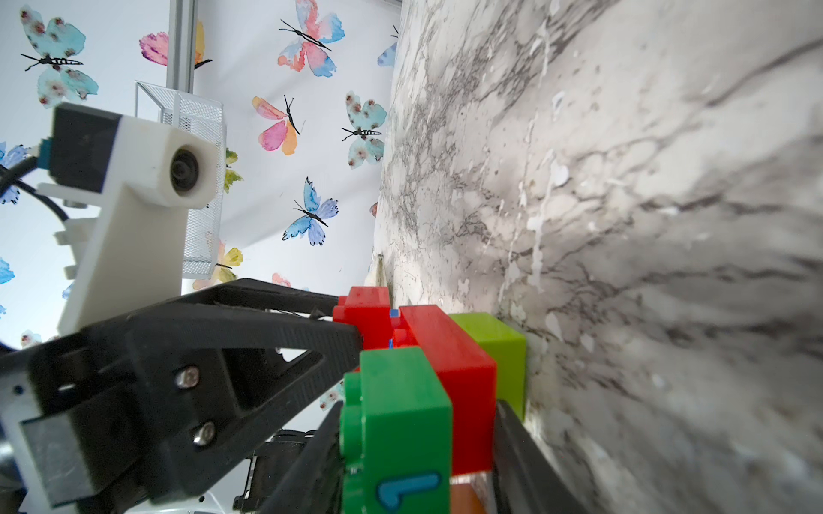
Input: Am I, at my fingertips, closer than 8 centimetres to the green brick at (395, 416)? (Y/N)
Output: Y
